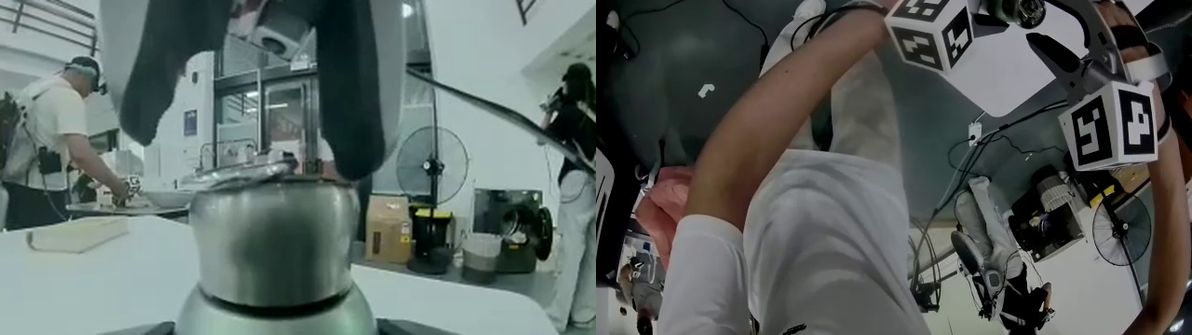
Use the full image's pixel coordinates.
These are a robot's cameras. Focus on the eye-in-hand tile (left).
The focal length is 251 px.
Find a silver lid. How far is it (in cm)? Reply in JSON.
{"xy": [273, 242], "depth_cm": 6.2}
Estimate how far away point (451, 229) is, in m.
2.56
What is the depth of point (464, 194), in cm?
251.0
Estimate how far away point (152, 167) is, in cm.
415.1
